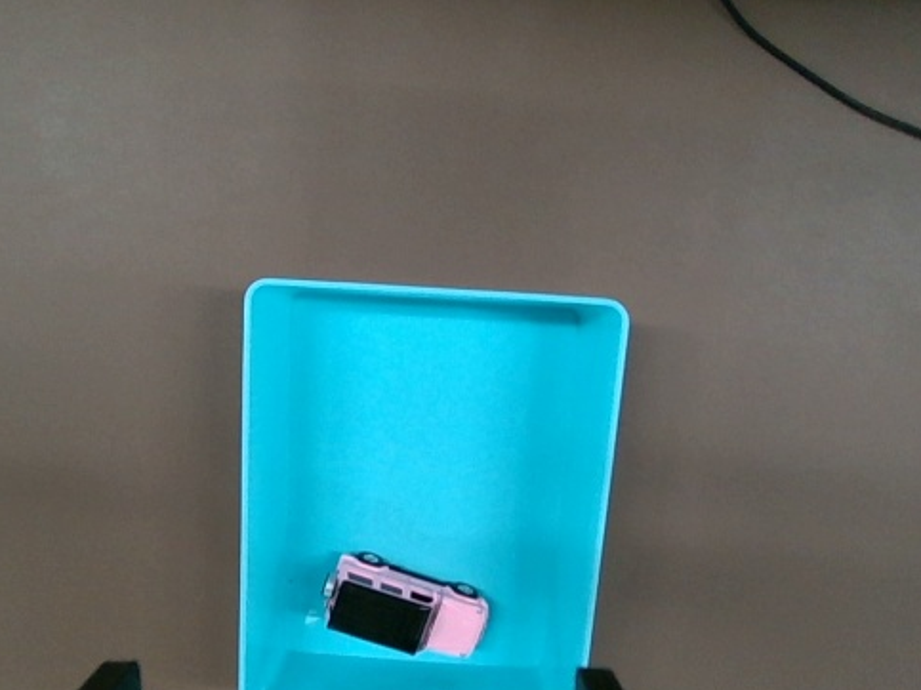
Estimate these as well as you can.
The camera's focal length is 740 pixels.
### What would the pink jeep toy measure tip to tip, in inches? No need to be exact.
Probably 5 inches.

